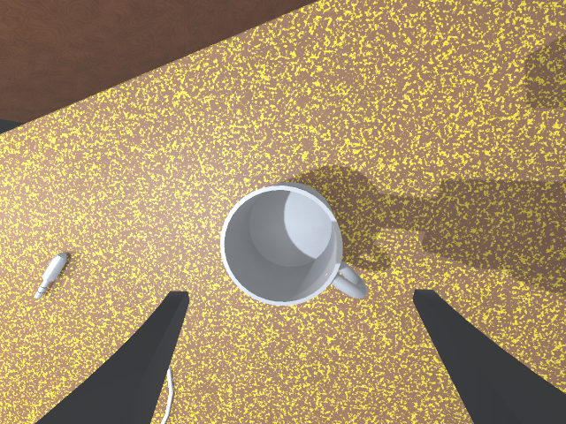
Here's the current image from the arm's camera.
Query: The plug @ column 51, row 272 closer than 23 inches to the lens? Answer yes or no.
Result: Yes.
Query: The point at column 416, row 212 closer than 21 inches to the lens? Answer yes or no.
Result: Yes.
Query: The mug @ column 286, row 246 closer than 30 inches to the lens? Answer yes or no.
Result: Yes.
